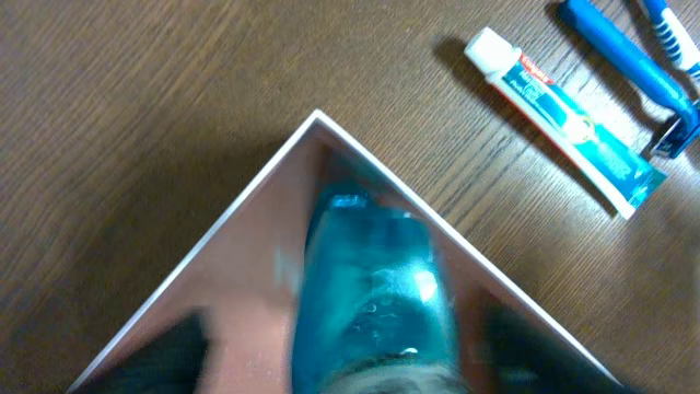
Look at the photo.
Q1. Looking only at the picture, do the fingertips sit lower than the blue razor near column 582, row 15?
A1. Yep.

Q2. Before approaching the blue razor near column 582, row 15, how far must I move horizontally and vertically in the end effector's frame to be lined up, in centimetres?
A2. Move 13 centimetres right and 8 centimetres up.

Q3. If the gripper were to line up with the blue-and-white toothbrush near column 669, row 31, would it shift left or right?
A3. Confirmed: right.

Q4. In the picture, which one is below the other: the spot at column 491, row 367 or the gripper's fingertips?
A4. In the picture, the spot at column 491, row 367 is below the gripper's fingertips.

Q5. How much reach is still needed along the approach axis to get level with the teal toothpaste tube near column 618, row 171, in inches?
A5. Around 5 inches forward.

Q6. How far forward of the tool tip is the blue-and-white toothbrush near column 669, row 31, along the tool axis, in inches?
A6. 6 inches ahead.

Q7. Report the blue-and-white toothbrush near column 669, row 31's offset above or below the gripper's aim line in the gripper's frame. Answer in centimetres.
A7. Go 7 centimetres up.

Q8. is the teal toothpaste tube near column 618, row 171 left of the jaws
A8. nope

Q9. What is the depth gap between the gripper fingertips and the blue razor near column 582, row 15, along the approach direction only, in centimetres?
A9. The blue razor near column 582, row 15 is 15 centimetres ahead.

